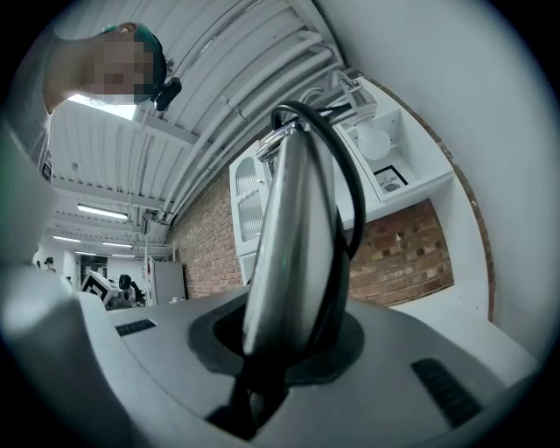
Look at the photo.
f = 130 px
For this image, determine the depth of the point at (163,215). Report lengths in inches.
83 in
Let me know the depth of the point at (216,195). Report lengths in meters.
1.54 m
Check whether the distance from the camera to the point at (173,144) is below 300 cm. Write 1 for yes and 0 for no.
1
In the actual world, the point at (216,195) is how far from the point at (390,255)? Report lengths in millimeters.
1741 mm
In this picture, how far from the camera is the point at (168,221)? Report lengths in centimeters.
235 cm
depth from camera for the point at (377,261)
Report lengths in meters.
0.55 m
